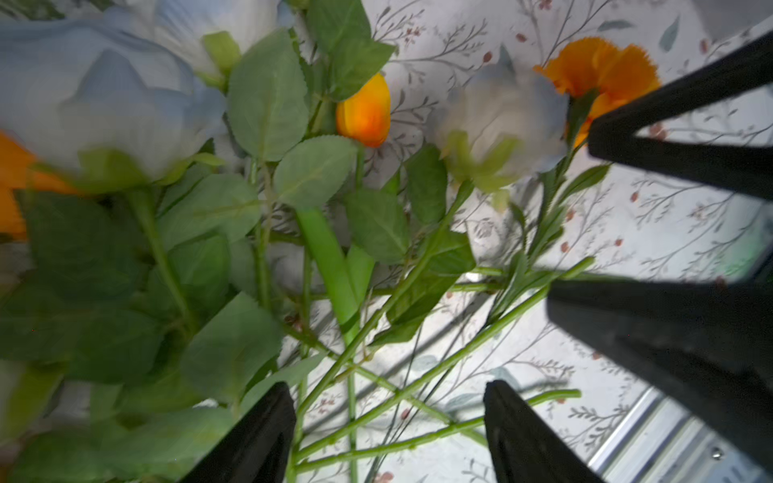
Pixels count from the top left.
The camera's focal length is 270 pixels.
[request] Which way is the loose flowers at [335, 267] from the gripper, left or right?
[reply] Left.
[request] Advance the TCP 100 mm along its approach direction: would it remain short of the loose flowers at [335, 267]? Write 1 for yes and 0 for no.
[reply] 0
[request] Up-down offset from the TCP line to the loose flowers at [335, 267], per the wrist camera?
[reply] Up: 5 mm.
